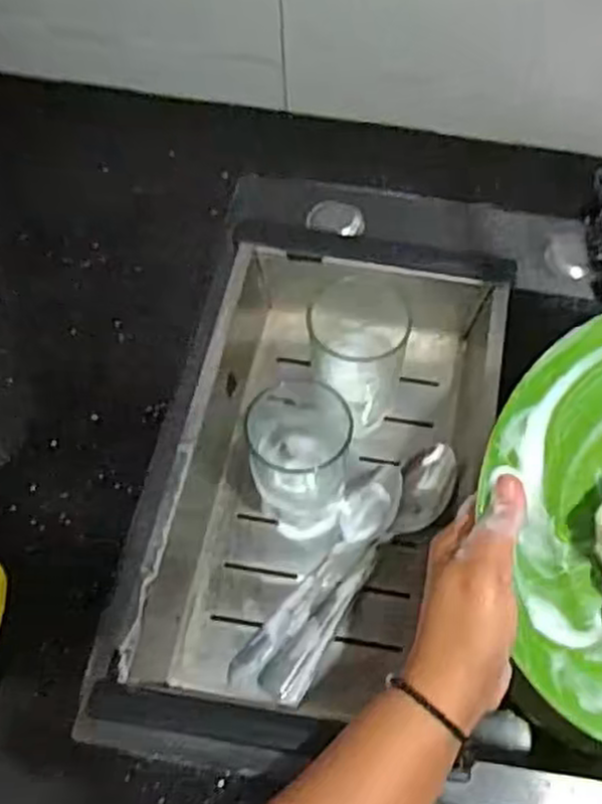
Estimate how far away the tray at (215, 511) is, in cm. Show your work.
Endpoints: (393, 219), (214, 763)
Physical size: about 38.4 cm
Apparent size = sqrt((393 - 214)^2 + (763 - 219)^2) = 573 px
Focal length: about 760 px
Depth = focal length * physical size / apparent size = 760 * 38.4 / 573 = 50.9 cm
